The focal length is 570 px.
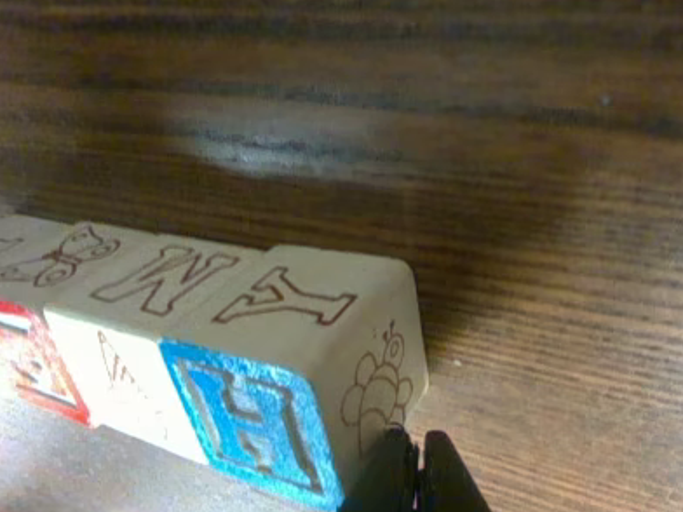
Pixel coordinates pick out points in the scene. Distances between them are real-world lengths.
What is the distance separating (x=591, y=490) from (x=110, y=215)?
4.66 inches

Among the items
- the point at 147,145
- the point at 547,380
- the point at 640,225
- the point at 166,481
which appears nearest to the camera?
the point at 640,225

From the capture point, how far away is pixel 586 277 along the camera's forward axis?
0.263 ft

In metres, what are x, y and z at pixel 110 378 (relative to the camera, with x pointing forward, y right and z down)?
(0.107, -0.041, 0.022)

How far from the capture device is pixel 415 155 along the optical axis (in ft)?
0.282

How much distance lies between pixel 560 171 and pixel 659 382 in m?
0.037

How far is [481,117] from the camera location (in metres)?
0.077

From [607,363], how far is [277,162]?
6.5cm

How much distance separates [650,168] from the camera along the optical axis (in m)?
0.068

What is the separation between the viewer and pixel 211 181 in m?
0.114

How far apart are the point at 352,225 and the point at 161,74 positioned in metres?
0.045

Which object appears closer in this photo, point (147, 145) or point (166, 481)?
point (147, 145)

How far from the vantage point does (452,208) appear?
3.42 inches

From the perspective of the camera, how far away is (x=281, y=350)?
0.082 metres

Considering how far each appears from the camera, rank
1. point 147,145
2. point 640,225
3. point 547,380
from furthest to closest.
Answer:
point 147,145 > point 547,380 > point 640,225

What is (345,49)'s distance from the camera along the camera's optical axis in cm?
8.4

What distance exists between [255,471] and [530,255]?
0.188 ft

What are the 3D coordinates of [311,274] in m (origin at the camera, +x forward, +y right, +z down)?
(0.099, -0.005, 0.003)

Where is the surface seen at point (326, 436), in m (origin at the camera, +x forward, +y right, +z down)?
(0.082, -0.002, 0.026)

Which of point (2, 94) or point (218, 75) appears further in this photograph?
point (2, 94)

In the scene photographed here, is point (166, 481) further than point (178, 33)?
Yes

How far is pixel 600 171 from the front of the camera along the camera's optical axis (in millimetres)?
72
